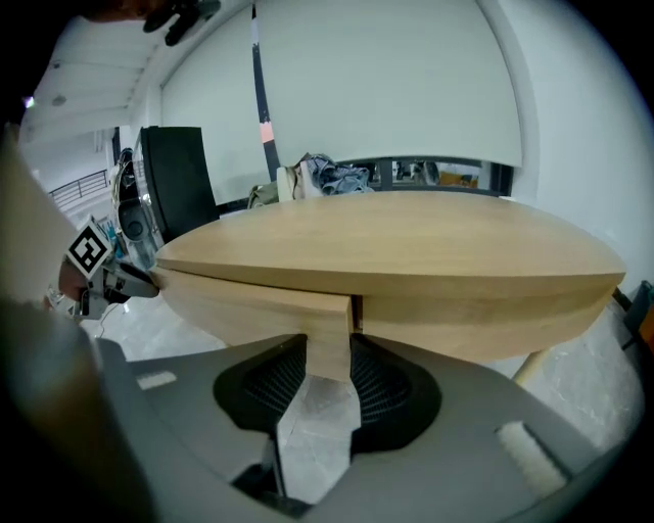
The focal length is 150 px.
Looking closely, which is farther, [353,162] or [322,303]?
[353,162]

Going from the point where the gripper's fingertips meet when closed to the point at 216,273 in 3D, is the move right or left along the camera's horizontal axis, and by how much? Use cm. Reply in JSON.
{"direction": "left", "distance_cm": 8.9}

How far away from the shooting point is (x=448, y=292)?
7.0cm

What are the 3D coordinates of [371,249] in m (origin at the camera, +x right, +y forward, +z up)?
(0.028, 0.101, 0.006)

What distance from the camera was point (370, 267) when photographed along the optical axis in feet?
0.277

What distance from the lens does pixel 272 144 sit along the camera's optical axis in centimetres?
99.6

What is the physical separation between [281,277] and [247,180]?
1.380m

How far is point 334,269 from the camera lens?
0.087 metres

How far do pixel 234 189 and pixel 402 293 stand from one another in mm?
1558

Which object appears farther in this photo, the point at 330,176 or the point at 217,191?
the point at 217,191

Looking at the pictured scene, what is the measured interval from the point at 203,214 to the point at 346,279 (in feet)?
3.595

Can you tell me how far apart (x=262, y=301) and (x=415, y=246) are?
0.367ft

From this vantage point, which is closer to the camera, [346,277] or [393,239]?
[346,277]

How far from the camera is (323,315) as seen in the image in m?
0.090

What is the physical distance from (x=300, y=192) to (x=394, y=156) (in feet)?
2.000

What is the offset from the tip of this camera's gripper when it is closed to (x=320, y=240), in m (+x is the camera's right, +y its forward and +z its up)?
(0.000, 0.013, 0.067)

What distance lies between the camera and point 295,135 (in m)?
0.910

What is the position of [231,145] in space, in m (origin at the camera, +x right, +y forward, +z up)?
(-0.820, 0.993, 0.954)

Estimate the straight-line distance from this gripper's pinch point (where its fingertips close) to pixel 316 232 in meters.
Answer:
0.082

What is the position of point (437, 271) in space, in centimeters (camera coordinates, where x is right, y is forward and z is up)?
(5.8, 7.1, -0.7)

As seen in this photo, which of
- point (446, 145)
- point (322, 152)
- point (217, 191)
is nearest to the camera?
point (446, 145)

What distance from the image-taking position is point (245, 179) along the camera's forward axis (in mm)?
1116

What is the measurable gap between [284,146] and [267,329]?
1.294m

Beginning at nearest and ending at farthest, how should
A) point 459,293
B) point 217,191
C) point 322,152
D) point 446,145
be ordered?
point 459,293 → point 446,145 → point 322,152 → point 217,191

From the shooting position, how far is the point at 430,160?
73.1cm

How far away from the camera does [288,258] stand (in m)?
0.103

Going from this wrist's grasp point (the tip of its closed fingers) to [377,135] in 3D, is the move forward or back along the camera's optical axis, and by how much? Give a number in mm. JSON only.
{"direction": "forward", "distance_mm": 640}
